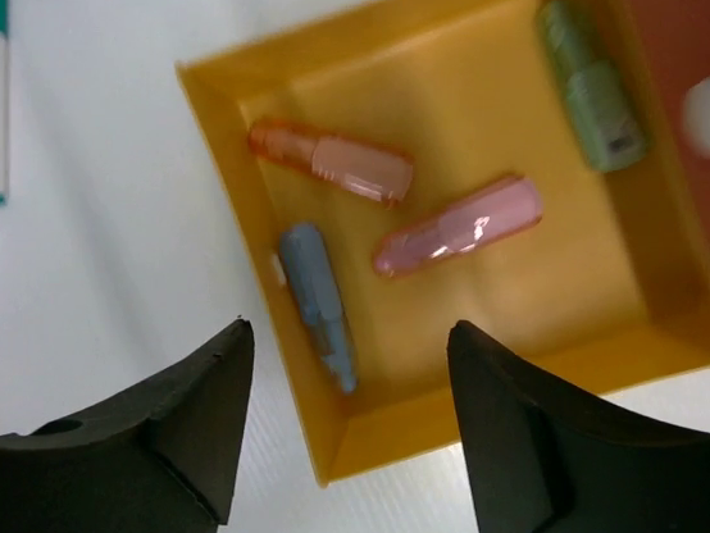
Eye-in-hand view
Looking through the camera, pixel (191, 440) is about 8.8 centimetres away.
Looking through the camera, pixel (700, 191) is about 16.2 centimetres away.
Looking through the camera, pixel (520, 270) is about 25.4 centimetres away.
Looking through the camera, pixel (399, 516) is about 26.9 centimetres away.
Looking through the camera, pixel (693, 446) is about 4.3 centimetres away.
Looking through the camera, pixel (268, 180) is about 26.4 centimetres away.
